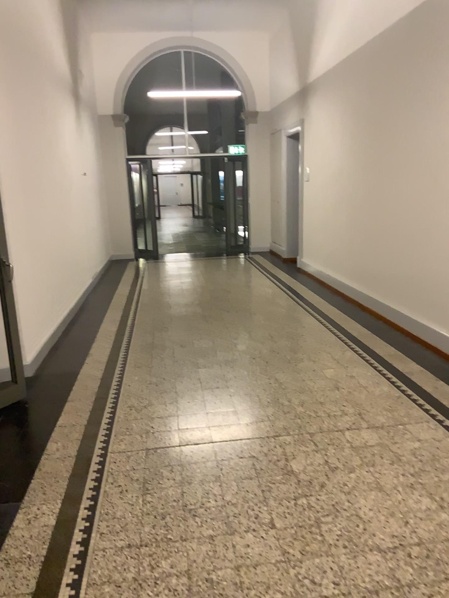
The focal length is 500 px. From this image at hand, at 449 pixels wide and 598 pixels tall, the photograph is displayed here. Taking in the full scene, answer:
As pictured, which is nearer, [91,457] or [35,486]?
[35,486]

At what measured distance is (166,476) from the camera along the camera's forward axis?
8.70ft

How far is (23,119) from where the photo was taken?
431cm

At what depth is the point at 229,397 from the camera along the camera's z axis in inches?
142

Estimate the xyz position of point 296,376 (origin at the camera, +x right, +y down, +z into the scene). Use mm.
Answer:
(584, 665, 3936)

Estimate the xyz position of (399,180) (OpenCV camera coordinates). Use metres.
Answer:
(1.71, -1.09, 4.80)

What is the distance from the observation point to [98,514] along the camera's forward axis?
7.79 ft

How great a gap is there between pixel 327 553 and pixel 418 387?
1.89 meters

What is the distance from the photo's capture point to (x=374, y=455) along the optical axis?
2.78 metres

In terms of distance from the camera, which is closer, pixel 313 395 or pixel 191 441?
pixel 191 441

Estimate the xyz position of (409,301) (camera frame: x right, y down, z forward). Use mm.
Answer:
(1792, 86, 4781)

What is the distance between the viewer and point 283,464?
272cm

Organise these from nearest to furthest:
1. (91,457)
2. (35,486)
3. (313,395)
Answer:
(35,486) → (91,457) → (313,395)

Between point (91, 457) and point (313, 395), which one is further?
point (313, 395)

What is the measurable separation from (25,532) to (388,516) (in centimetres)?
165

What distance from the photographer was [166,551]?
6.93 ft

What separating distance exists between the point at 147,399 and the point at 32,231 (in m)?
1.95

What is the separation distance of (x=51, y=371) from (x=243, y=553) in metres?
2.66

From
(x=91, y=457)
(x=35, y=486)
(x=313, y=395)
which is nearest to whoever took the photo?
(x=35, y=486)

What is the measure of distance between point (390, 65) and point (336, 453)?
3.93m

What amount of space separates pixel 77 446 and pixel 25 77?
10.9ft

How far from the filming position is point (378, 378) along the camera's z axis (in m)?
3.82

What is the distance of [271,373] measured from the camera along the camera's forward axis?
4004mm
